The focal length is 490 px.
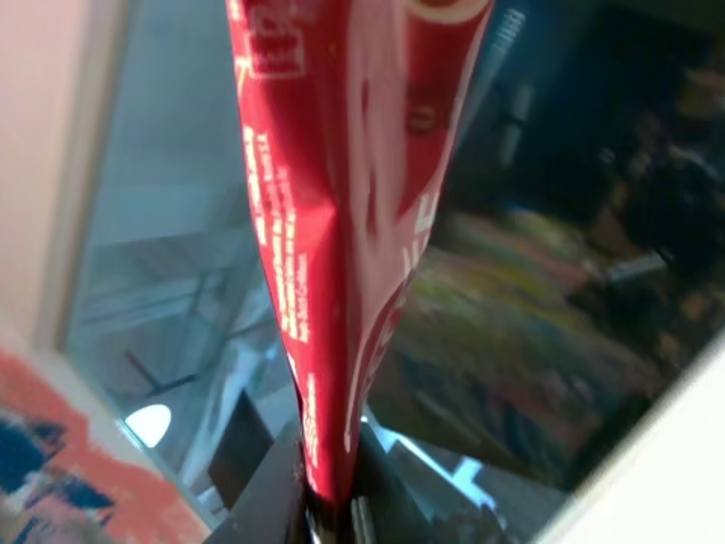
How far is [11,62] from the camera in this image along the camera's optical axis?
1047mm

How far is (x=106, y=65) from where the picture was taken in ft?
3.079

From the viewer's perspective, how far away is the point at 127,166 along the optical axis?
1.124 meters

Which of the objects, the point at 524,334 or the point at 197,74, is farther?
the point at 524,334

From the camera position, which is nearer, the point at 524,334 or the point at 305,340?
the point at 305,340

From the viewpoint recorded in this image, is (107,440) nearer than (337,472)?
No

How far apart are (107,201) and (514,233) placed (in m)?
1.138

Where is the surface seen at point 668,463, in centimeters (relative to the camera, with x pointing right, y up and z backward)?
(29.8, -18.7, -49.9)

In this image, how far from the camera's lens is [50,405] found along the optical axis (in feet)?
3.772

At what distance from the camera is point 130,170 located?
1.137m

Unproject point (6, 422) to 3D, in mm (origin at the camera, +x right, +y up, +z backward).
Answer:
(-799, -338, -1036)

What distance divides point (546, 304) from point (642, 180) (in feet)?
1.372

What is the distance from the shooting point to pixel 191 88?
1085mm

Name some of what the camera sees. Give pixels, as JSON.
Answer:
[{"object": "red foil packet", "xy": [352, 180]}]

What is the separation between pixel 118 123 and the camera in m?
1.034

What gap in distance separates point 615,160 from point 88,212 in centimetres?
136.9

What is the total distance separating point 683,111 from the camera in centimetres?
128.0

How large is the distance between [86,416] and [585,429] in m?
1.382
